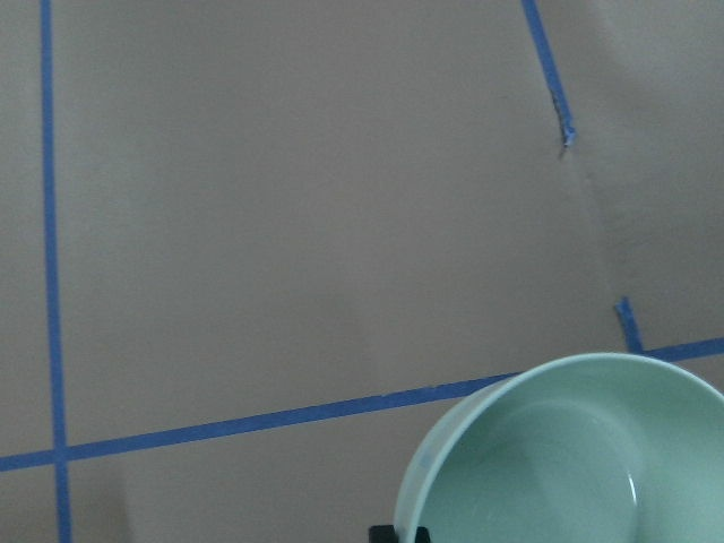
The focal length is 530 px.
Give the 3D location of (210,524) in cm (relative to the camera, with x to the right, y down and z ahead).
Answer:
(-10.1, 16.7, 35.1)

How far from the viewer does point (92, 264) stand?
0.405 m

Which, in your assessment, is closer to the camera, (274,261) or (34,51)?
(274,261)

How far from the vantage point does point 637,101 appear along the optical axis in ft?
1.254

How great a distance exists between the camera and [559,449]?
217mm

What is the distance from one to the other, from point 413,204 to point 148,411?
0.241 metres

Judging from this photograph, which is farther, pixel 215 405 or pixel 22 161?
pixel 22 161

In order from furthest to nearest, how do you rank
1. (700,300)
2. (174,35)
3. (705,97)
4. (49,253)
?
(174,35) → (49,253) → (705,97) → (700,300)

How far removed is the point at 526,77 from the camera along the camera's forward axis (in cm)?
39.7

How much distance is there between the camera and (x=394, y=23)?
422mm

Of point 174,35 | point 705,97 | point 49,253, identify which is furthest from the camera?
point 174,35

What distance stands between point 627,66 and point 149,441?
1.445 feet

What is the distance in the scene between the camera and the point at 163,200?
41.0cm

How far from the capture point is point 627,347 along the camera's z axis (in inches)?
13.58

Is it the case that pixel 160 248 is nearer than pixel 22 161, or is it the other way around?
pixel 160 248

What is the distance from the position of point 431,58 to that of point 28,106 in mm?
340

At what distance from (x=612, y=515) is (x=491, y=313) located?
16.3 centimetres

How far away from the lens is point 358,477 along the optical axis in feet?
1.138

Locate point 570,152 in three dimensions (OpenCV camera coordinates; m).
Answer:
(0.150, -0.088, 0.380)

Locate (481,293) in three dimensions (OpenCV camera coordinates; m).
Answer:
(0.082, 0.013, 0.365)

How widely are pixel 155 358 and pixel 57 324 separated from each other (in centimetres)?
8.5

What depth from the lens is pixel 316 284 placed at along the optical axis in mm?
380

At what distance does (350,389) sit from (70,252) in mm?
244
